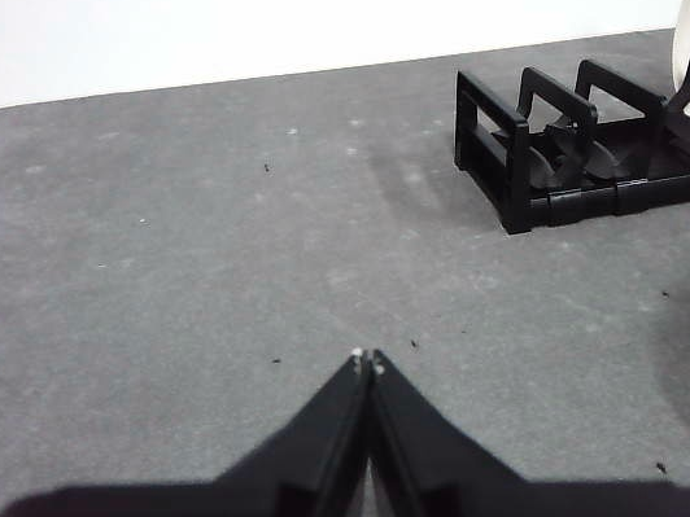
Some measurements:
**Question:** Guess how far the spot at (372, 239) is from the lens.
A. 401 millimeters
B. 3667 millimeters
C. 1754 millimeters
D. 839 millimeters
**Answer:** A

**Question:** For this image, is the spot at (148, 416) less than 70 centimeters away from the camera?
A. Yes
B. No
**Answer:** A

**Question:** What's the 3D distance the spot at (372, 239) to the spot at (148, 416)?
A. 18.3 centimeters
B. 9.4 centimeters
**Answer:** A

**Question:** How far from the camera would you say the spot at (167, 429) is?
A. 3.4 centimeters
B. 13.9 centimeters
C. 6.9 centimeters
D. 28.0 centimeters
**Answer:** D

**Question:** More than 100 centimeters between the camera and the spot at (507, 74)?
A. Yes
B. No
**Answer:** B

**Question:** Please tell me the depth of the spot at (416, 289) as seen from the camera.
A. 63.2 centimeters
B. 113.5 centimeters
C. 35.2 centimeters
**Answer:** C

